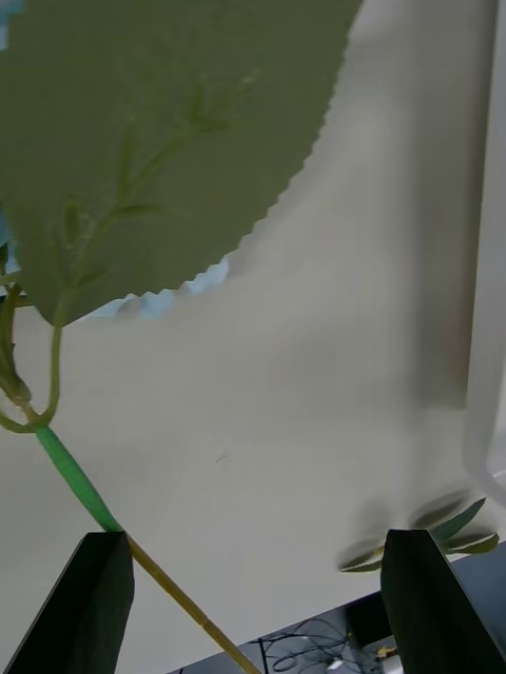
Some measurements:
Measure the straight-line distance from pixel <460, 520> to pixel <393, 125>.
A) 0.302 metres B) 0.191 metres
A)
How far does the camera sit from pixel <190, 467>?
A) 0.235 metres B) 0.402 metres C) 1.176 metres D) 0.688 metres
A)
Guess how far pixel <185, 398> is from the lens.
A) 0.342 metres B) 0.208 metres C) 0.561 metres
B)
Is pixel <393, 125> more in the foreground than pixel <460, 520>?
A) Yes B) No
A)
What depth does the camera see pixel <213, 328> at?
A) 0.404 metres B) 0.191 metres C) 0.090 metres
B)
